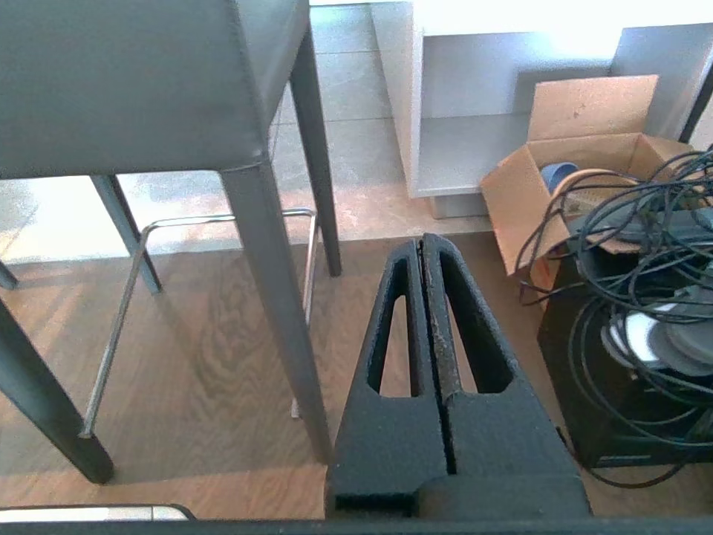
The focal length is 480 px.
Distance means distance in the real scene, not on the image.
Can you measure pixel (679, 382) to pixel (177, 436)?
27.8 inches or so.
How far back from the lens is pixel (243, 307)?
It's 37.8 inches away.
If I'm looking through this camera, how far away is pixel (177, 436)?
Maybe 30.6 inches.
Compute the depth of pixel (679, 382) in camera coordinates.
It's roughly 18.1 inches from the lens.
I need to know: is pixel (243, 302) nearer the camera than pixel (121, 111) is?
no
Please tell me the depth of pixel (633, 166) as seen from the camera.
About 36.4 inches.
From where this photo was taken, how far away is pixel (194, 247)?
I'd estimate 43.3 inches.
